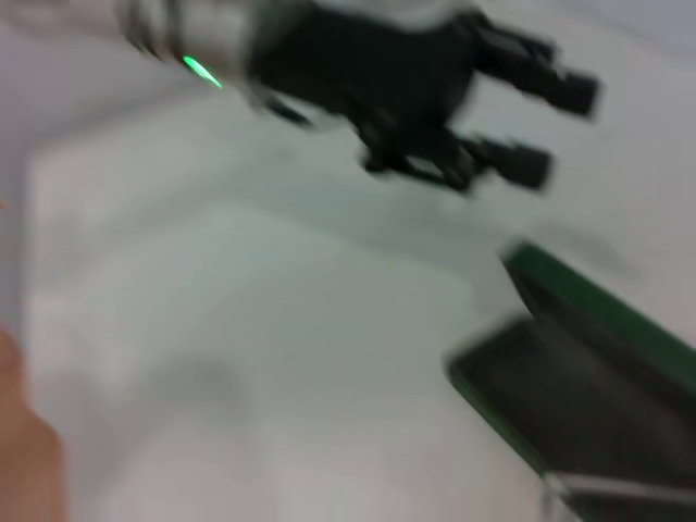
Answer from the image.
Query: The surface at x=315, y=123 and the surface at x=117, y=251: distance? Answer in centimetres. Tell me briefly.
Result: Just about 20.9 cm.
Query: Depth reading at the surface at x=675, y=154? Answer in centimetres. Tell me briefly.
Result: About 48.6 cm.
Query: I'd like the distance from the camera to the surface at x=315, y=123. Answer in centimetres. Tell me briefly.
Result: Estimated at 60.7 cm.
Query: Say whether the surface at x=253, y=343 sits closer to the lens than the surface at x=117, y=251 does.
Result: yes
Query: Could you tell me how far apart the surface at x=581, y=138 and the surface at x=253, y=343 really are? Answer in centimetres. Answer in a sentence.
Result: The distance is about 29.7 cm.
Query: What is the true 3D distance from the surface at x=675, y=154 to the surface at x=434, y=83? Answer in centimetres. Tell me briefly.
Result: approx 25.4 cm
